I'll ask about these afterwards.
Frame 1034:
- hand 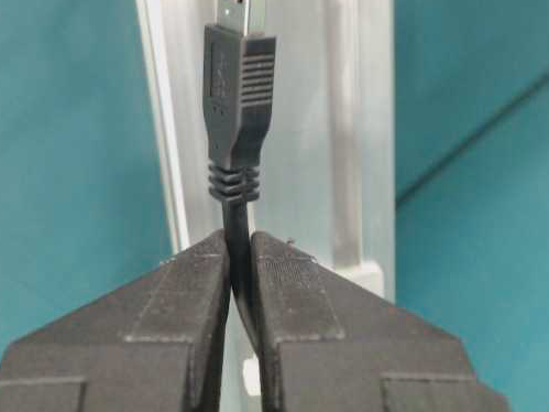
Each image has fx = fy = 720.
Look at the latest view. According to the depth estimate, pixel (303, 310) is 4.2 inches from the camera.
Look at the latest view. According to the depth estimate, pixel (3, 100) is 7.4 inches from the camera.
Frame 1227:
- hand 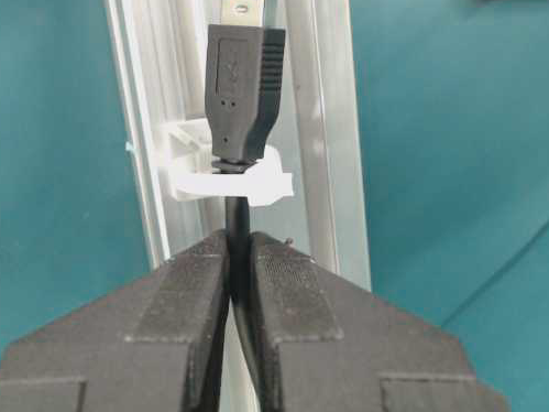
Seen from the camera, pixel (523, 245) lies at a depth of 10.6 inches.
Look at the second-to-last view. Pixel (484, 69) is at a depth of 9.1 inches.
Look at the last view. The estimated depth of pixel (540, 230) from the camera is 10.6 inches.
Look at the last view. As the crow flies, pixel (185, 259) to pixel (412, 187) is 5.2 inches.
